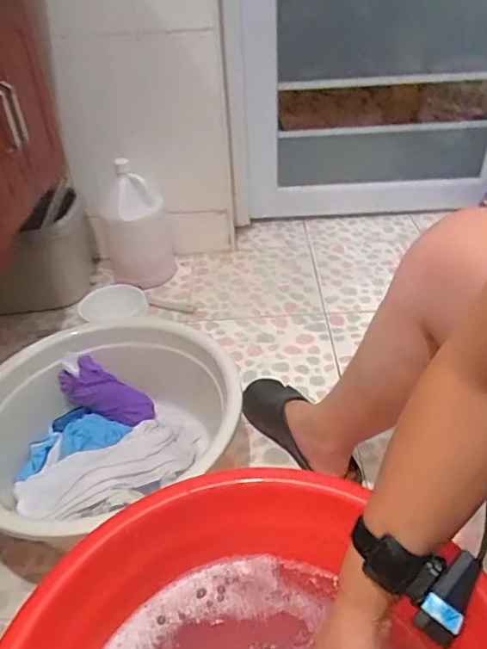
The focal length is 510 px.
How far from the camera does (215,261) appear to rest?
1.216 m

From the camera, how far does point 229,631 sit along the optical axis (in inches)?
21.55

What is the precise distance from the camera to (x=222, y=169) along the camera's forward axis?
3.901 feet

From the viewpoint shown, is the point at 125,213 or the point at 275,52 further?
the point at 275,52

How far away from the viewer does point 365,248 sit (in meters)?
1.232

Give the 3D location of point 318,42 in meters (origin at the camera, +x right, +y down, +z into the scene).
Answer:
(0.184, -0.687, 1.246)

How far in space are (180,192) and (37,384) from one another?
21.59 inches

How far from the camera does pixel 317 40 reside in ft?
4.065

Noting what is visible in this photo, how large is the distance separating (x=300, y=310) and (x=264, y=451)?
0.365 meters

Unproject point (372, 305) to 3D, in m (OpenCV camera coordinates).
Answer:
(0.270, -0.040, 1.066)

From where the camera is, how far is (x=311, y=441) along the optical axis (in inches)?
28.79

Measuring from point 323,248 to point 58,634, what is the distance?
3.178 ft

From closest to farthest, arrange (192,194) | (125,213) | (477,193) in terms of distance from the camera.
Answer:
(125,213) < (192,194) < (477,193)

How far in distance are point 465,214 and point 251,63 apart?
811mm

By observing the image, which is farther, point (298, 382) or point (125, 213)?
point (125, 213)

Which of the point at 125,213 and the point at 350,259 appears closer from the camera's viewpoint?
the point at 125,213

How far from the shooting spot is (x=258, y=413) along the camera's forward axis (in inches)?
30.97

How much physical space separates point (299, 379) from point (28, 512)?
18.91 inches

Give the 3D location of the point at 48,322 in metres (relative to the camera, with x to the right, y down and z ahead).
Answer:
(-0.413, -0.005, 1.083)

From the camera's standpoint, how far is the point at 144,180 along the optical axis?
3.450 feet

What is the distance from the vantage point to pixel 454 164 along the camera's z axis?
4.174 ft

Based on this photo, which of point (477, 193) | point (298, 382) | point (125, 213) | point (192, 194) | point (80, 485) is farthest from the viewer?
point (477, 193)

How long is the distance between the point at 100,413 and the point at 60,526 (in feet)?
0.899
